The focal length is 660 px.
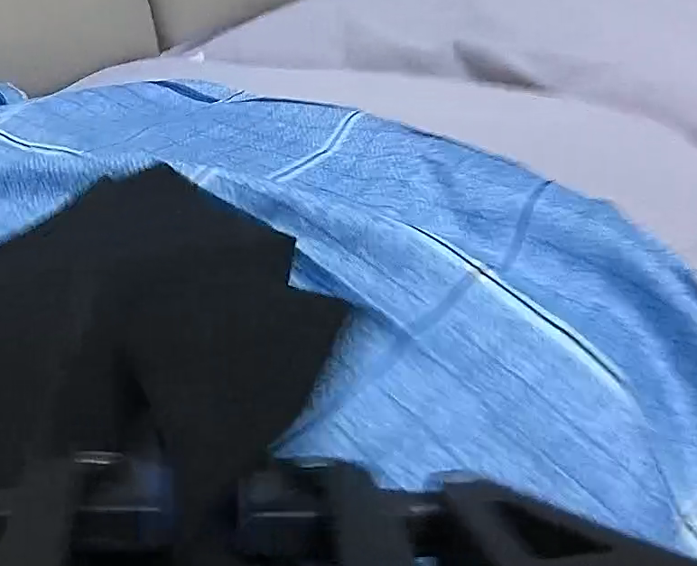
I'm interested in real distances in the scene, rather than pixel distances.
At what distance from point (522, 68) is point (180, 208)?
0.33 metres

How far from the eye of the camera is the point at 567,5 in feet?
1.94

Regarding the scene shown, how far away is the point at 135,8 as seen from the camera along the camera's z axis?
0.61 metres

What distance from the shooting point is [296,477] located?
0.321ft

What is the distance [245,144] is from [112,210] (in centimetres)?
10.5

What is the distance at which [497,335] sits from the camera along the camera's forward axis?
0.632ft

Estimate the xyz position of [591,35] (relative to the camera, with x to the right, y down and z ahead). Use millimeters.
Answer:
(215, -202, 518)

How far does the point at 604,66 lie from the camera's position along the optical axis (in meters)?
0.46

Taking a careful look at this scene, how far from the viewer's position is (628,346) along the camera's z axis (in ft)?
0.65

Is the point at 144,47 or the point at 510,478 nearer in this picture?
the point at 510,478

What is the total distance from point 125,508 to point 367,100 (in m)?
0.35

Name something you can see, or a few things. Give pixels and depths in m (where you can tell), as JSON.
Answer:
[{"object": "pants", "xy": [178, 270]}, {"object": "grey-purple cover", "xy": [530, 53], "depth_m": 0.474}, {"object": "blue sheet", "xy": [485, 252], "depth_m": 0.225}]

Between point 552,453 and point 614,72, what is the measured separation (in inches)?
14.83

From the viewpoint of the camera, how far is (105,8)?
57.8 cm

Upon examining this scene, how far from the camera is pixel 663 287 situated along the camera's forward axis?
0.21 meters

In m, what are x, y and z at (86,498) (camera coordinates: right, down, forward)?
(-0.034, 0.030, 0.082)

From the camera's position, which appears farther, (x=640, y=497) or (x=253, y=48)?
(x=253, y=48)

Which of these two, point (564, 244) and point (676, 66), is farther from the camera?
point (676, 66)
